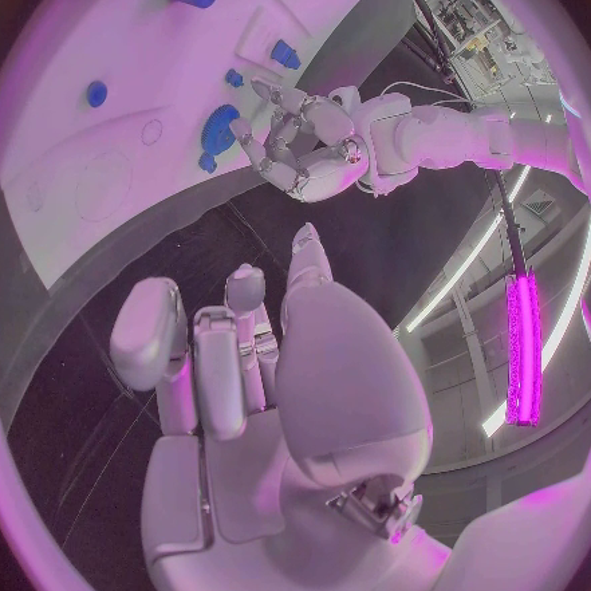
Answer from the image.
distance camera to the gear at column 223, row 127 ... 18.1cm
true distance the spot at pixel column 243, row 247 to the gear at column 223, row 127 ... 73.3cm
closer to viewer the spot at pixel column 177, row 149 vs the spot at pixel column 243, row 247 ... the spot at pixel column 177, row 149
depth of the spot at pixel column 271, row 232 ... 94.7cm
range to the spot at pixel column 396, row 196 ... 74.5cm
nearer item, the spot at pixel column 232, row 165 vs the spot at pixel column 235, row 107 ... the spot at pixel column 235, row 107
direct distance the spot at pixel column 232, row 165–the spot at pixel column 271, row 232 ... 65.5cm
